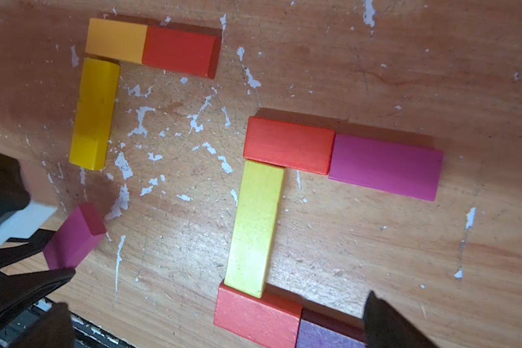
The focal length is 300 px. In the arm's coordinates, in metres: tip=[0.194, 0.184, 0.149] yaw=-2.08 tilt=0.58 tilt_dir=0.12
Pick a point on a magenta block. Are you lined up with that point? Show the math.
Magenta block: at (75, 236)
Where the gripper would land: (289, 219)
Offset right in the picture ~ -0.178 m
Offset up in the picture ~ -0.024 m
Picture right, in the arm's axes = (cos(yaw), sin(yaw)) = (cos(-2.08), sin(-2.08)) = (-0.487, -0.873)
Picture up, in the arm's axes = (-sin(yaw), cos(yaw)) = (0.873, -0.487)
Move = offset right * picture right + offset up * picture up = -0.178 * (-0.487, -0.873) + (-0.024) * (0.873, -0.487) = (0.066, 0.167) m
Target = tip + move = (0.194, 0.184) + (0.066, 0.167) = (0.260, 0.351) m
Distance to move = sqrt(0.066**2 + 0.167**2) = 0.180 m
Lined up (within 0.02 m)? 0.180 >= 0.02, so no
